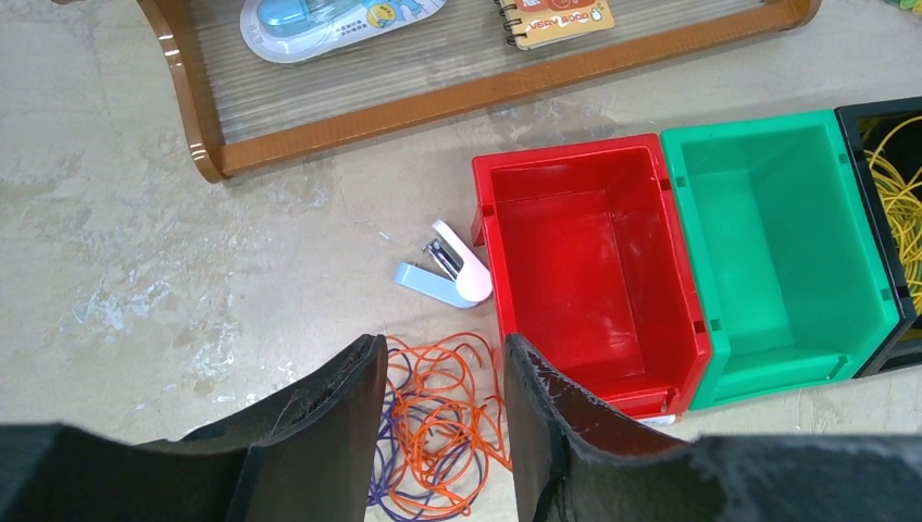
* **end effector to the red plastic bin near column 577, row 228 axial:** 18.1 centimetres
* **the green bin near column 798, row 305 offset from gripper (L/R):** Right: 25.4 centimetres
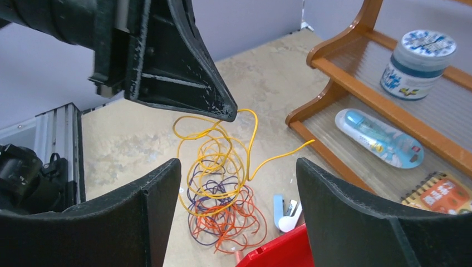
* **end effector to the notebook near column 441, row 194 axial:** 8.1 centimetres
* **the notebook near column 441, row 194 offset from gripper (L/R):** Right: 31.6 centimetres
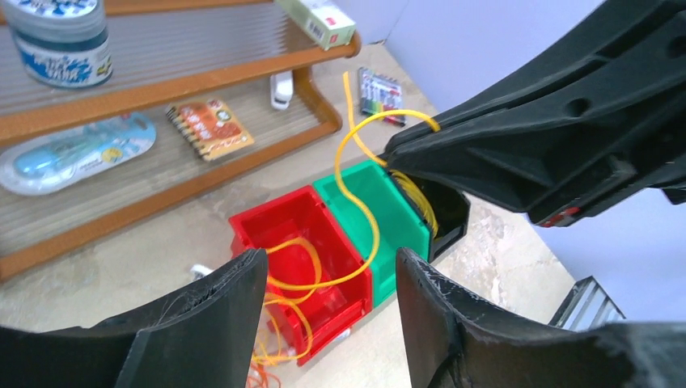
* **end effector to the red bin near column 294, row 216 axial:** 23.5 centimetres
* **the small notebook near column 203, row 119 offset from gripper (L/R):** Left: 20.1 centimetres
